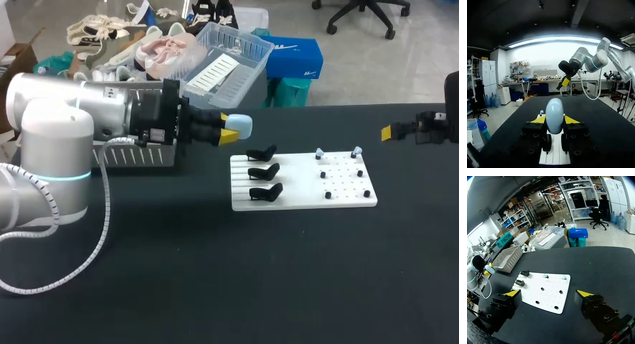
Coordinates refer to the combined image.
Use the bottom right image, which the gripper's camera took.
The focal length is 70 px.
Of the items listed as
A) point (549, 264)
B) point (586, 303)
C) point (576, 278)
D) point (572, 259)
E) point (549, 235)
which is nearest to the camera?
point (586, 303)

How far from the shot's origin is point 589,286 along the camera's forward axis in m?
0.23

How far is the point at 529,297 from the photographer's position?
0.28m

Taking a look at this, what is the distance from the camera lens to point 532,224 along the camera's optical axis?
326.4cm

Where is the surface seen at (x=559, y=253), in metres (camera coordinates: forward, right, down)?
(0.418, 0.049, -0.037)

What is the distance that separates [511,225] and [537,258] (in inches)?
171.93

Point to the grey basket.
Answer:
(508, 258)

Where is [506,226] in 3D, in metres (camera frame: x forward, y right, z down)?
(3.672, -2.765, -2.175)

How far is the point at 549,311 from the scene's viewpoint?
0.22m

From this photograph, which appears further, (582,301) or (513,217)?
(513,217)

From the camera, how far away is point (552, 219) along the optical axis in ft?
13.13

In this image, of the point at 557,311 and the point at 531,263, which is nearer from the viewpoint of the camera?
the point at 557,311

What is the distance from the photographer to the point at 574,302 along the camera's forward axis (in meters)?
0.21

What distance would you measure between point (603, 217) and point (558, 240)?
2151 mm

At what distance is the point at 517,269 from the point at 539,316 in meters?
0.35

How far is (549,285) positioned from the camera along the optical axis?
0.952ft

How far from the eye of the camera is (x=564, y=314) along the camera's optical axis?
0.641 ft

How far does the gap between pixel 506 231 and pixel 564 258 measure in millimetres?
3680
